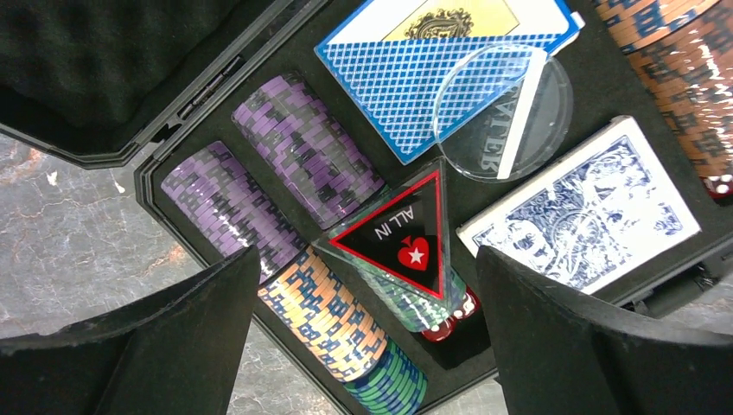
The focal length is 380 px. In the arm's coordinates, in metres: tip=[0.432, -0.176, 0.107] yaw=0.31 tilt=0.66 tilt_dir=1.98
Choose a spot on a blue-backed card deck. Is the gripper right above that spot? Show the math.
Blue-backed card deck: pixel (596, 215)
Going straight down, the gripper lands at: (370, 242)
Offset right in the picture ~ 0.103 m
Offset up in the picture ~ 0.010 m
Picture right, in the arm's axes = (cos(yaw), sin(yaw)) = (cos(0.31), sin(0.31)) = (0.952, 0.305)
Picture up, in the arm's axes = (-sin(yaw), cos(yaw)) = (-0.305, 0.952)
Move = offset right * picture right + offset up * picture up = 0.103 * (0.952, 0.305) + 0.010 * (-0.305, 0.952) = (0.095, 0.041) m
Target = tip + move = (0.432, -0.176) + (0.095, 0.041) = (0.527, -0.135) m
Length of the move = sqrt(0.095**2 + 0.041**2) = 0.103 m
Lined up (within 0.02 m)? 0.103 >= 0.02, so no
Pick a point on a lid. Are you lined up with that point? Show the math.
Lid: pixel (120, 69)
Going straight down, the gripper lands at: (370, 242)
Offset right in the picture ~ -0.116 m
Offset up in the picture ~ 0.077 m
Picture right, in the arm's axes = (cos(yaw), sin(yaw)) = (cos(0.31), sin(0.31)) = (0.952, 0.305)
Picture up, in the arm's axes = (-sin(yaw), cos(yaw)) = (-0.305, 0.952)
Move = offset right * picture right + offset up * picture up = -0.116 * (0.952, 0.305) + 0.077 * (-0.305, 0.952) = (-0.134, 0.038) m
Target = tip + move = (0.432, -0.176) + (-0.134, 0.038) = (0.298, -0.138) m
Length of the move = sqrt((-0.134)**2 + 0.038**2) = 0.139 m
Lined up (within 0.02 m)? 0.139 >= 0.02, so no
